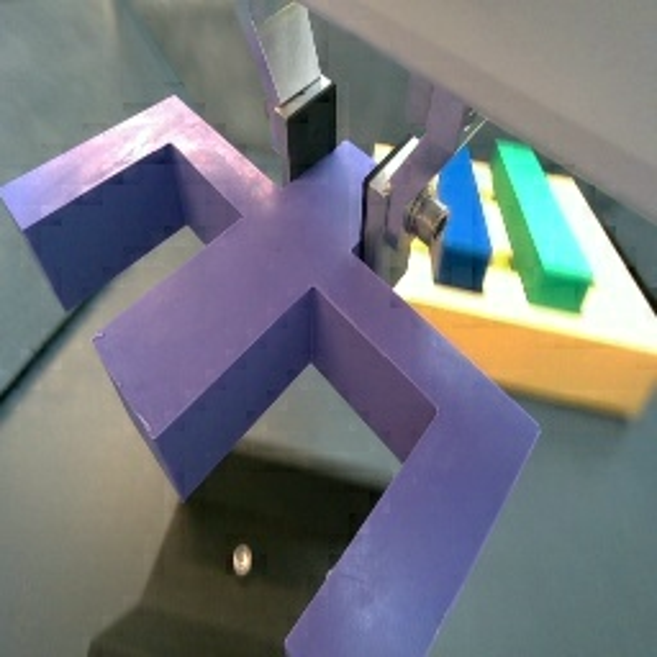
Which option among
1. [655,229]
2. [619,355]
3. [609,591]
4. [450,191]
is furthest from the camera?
[655,229]

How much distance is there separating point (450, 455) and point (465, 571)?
2.0cm

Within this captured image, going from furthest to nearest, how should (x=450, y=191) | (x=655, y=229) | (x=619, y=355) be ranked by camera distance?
(x=655, y=229) → (x=450, y=191) → (x=619, y=355)

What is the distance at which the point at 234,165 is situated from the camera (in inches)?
5.77

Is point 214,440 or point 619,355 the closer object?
point 214,440

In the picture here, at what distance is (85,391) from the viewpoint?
11.46 inches

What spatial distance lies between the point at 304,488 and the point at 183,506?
7.5 cm

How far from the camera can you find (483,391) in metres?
0.106

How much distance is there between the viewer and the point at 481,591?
8.85 inches

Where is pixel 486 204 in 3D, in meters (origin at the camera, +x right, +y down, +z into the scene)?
(0.170, -0.096, 0.410)

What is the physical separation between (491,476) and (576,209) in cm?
41.4

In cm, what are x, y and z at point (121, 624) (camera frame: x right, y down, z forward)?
(-9.0, 10.1, 18.0)

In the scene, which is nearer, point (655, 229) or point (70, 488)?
point (70, 488)

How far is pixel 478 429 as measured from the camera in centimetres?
10.1

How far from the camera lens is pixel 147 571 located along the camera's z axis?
0.715 ft

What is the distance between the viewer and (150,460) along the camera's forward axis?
0.261 meters

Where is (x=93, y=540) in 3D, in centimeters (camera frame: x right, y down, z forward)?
(-12.9, 9.1, 22.6)

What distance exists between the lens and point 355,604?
8.1 cm

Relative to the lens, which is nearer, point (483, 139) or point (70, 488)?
point (70, 488)

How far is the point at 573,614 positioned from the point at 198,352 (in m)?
0.237

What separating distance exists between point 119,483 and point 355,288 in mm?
204

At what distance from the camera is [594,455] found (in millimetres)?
290
